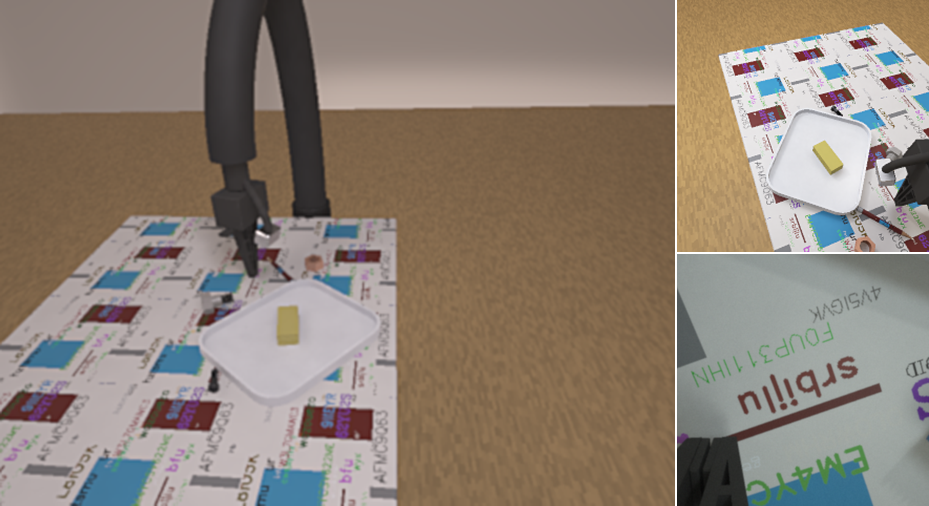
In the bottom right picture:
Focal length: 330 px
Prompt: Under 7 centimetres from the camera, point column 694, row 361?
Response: no

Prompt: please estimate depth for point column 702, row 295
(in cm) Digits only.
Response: 9.4

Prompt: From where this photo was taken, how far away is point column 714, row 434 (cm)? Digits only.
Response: 10.7

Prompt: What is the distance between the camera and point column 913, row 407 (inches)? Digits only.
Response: 4.4

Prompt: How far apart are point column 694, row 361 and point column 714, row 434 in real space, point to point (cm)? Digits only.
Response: 2.5

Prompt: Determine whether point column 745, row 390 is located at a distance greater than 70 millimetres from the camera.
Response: yes

